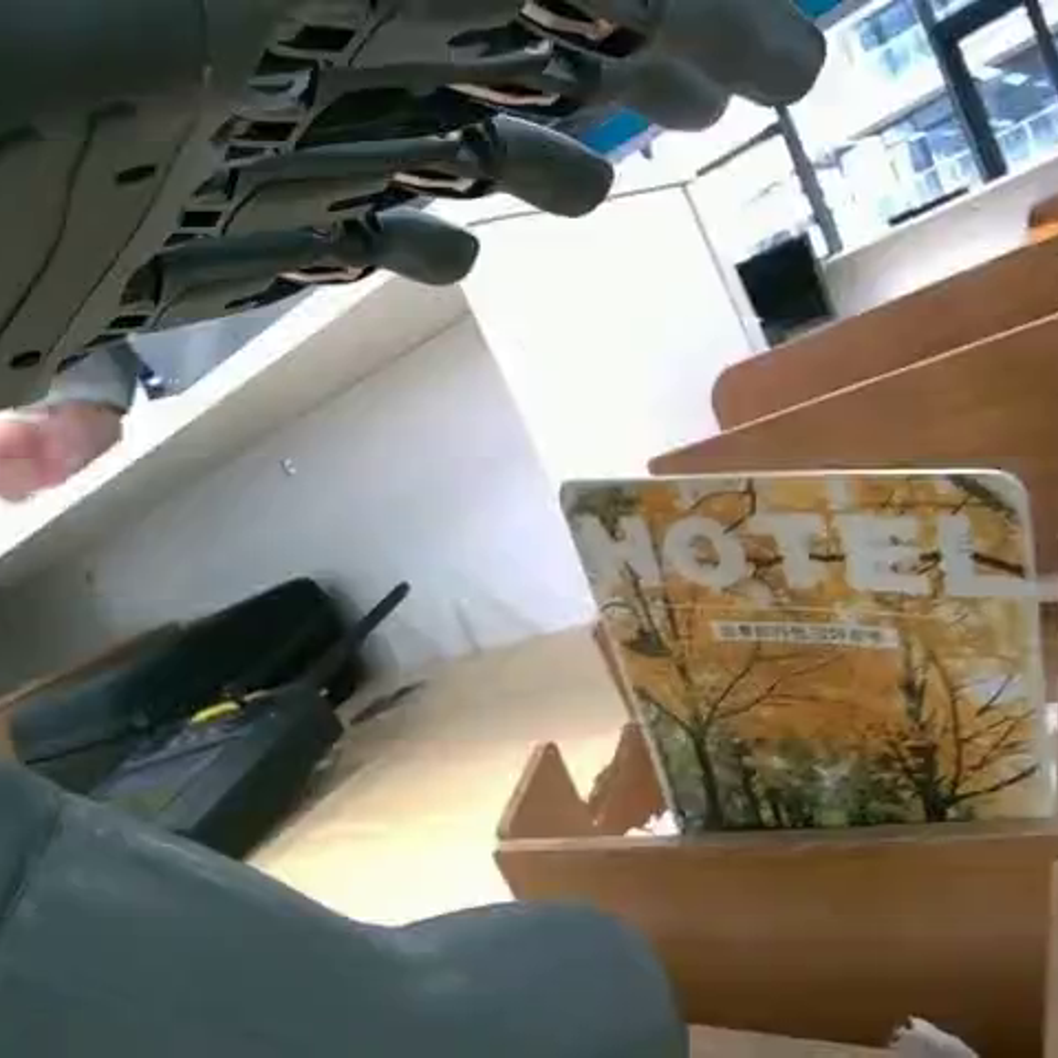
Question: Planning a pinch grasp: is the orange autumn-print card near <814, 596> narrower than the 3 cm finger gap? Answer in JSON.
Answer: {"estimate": false}

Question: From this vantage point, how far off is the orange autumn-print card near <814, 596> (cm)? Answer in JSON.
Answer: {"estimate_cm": 12.0}

